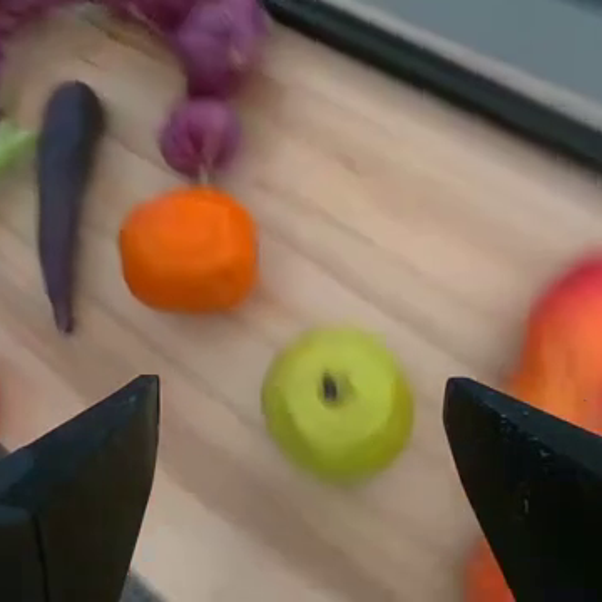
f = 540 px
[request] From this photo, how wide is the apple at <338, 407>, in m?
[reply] Approximately 0.066 metres.
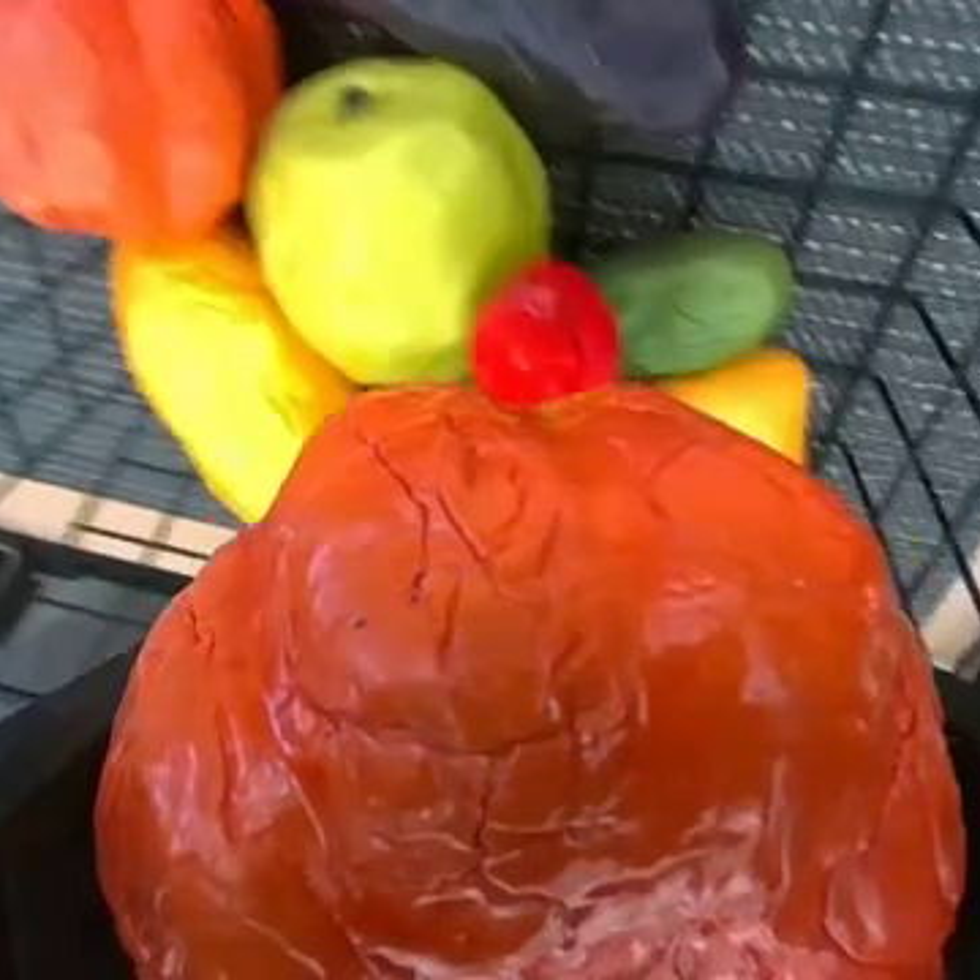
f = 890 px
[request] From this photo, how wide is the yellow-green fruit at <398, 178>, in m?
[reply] Approximately 0.062 metres.
